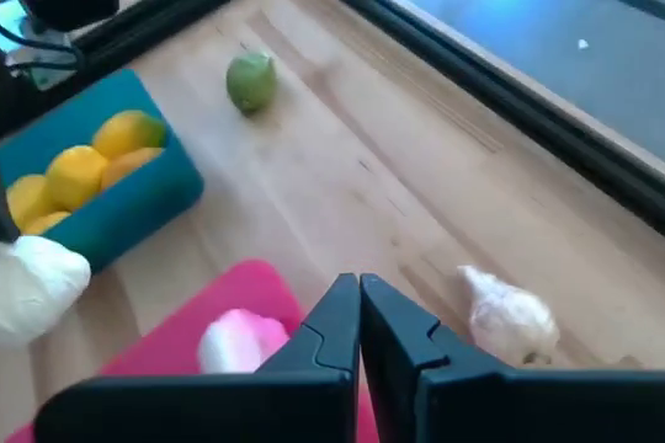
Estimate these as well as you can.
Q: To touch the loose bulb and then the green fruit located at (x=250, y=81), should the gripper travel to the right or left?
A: left
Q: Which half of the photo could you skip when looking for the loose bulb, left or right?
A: left
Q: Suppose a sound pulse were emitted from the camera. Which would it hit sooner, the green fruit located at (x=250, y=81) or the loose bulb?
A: the loose bulb
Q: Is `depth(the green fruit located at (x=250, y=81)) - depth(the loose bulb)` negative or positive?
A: positive
